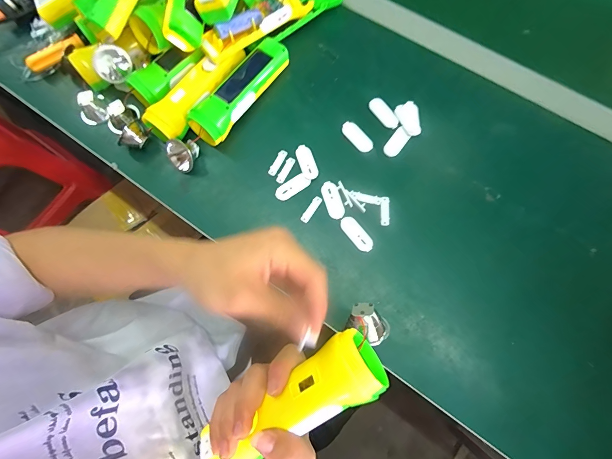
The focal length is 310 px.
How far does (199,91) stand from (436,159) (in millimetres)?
325

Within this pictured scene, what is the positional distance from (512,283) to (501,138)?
19.0 cm

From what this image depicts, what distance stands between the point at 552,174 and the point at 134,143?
0.545 m

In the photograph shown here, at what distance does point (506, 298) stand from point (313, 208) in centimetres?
25.3

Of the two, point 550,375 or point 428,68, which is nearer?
point 550,375

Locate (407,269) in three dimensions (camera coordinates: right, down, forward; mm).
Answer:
(122, 49, 379)

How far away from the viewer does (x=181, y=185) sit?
16.72 inches

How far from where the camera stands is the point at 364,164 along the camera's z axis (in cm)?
41.3

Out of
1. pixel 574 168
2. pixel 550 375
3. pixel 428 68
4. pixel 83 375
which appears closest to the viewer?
pixel 83 375

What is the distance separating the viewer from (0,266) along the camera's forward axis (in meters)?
0.277

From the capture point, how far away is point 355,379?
0.222 m

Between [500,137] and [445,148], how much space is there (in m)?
0.076

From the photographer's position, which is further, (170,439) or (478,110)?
(478,110)

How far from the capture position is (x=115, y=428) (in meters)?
0.256

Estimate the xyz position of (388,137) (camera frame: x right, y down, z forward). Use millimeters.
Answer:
(111, -122, 420)

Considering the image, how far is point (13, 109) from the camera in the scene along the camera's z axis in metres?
1.119

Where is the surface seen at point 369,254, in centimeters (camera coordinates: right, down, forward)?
(7.8, 3.1, 38.5)

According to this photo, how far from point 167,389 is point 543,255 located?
450mm

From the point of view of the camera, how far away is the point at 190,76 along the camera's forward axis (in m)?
0.430

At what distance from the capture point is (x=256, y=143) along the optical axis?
0.424 metres

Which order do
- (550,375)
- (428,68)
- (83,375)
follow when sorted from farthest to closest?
(428,68) > (550,375) > (83,375)

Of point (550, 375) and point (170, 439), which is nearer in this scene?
point (170, 439)

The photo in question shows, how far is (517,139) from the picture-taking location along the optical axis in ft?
1.354
